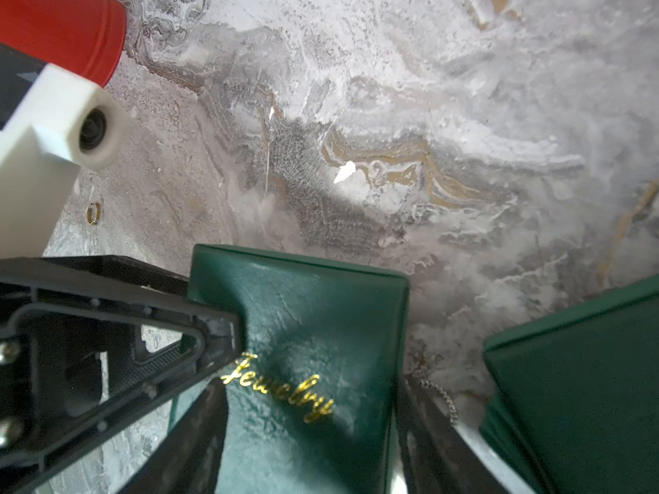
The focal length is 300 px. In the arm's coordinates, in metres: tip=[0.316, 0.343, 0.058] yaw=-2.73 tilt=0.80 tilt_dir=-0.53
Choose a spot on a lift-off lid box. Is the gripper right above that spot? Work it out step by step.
Lift-off lid box: pixel (310, 326)
Where the gripper would land: (316, 393)
Offset right in the picture ≈ -0.001 m
Offset up in the picture ≈ 0.020 m
Picture right, in the arm's axes = (cos(yaw), sin(yaw)) = (cos(-2.73), sin(-2.73)) = (-0.916, -0.400)
Picture up, in the arm's axes = (-sin(yaw), cos(yaw)) = (0.400, -0.916)
Move = offset right × picture right + offset up × picture up = -0.001 × (-0.916, -0.400) + 0.020 × (0.400, -0.916) = (0.009, -0.018) m
Goal = tip + move = (0.316, 0.343) + (0.009, -0.018) = (0.325, 0.325) m
Length of the move = √(0.009² + (-0.018)²) = 0.02012 m
Lined up (within 0.02 m)? 0.02012 ≥ 0.02, so no
